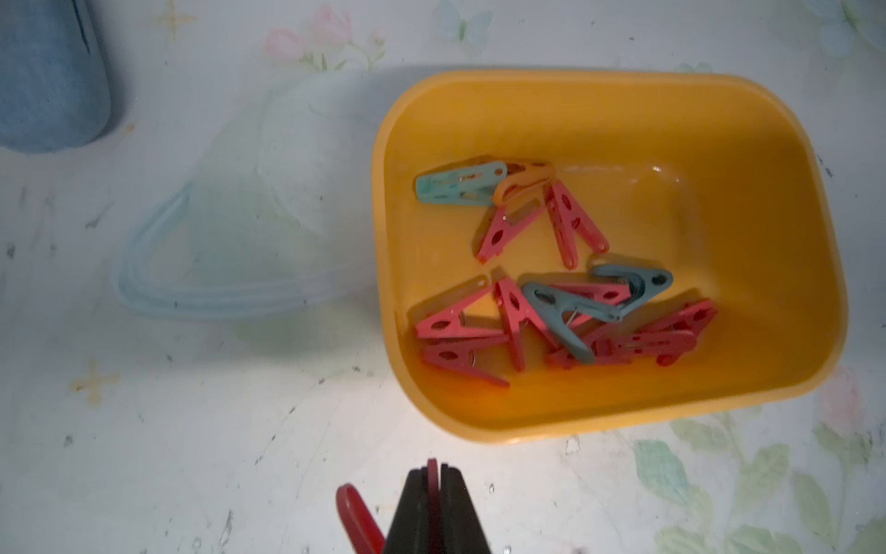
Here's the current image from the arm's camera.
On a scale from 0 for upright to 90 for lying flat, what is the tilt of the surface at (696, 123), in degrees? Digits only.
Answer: 7
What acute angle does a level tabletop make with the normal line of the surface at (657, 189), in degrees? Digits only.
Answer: 89
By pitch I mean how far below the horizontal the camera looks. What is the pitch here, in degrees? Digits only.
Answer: 76
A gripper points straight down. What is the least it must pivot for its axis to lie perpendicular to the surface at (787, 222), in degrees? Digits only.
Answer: 87
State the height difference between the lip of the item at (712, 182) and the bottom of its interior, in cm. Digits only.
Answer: 6.3
